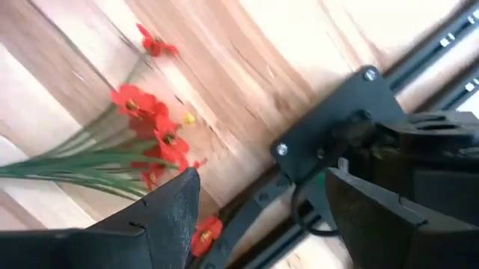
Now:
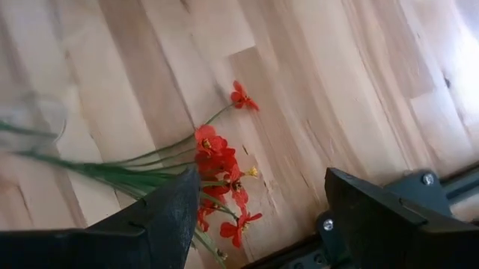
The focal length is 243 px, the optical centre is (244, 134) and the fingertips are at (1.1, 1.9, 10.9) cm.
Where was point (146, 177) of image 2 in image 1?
[81, 159]
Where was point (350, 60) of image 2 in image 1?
out of view
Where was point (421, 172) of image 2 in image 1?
[362, 70]
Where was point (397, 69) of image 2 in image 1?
out of view
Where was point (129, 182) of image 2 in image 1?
[65, 170]
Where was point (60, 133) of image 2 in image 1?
out of view
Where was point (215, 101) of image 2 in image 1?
[127, 54]
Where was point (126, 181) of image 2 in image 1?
[61, 170]
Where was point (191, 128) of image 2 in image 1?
[110, 92]
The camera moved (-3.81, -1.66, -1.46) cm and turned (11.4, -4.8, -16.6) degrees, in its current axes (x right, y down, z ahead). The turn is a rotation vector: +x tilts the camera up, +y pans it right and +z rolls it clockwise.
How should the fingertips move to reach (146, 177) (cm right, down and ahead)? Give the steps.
Same point in image 1: (81, 159)
Lens distortion: small
Corrected for the turn = (81, 159) rotated by (-11.4, 4.8, 16.6) degrees = (99, 162)
Parallax in x = 99 - 146 = -47 px
Pixels from centre = 99 - 244 = -145 px
Depth = (focal length · move right - pixels from centre · move ahead) / parallax = (243 · (-3.81) - (-145) · (-1.46)) / (-47) = (-925.83 - 211.7) / (-47) = -1137.53 / (-47) = 24.2 cm
Right of the camera = (x - centre x) · depth / focal length = (146 - 244) · 24.2 / 243 = -9.8 cm
Down from the camera = (y - centre y) · depth / focal length = (177 - 134) · 24.2 / 243 = 4.3 cm
From the fingertips = (right, down, depth) - fingertips = (-9.8, 4.3, 24.2) - (1.1, 1.9, 10.9) = (-10.9, 2.4, 13.3) cm
Would closing now pinch that exact spot? no
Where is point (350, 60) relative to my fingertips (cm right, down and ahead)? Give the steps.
Same point in image 1: out of view, so can't triangulate
Depth ≈ 26.0 cm
Right of the camera ≈ 11.5 cm
Down from the camera ≈ -8.0 cm
From the fingertips = (right, down, depth) - fingertips = (11.5, -8.0, 26.0) - (1.1, 1.9, 10.9) = (10.4, -9.9, 15.1) cm
Would closing now pinch that exact spot? no
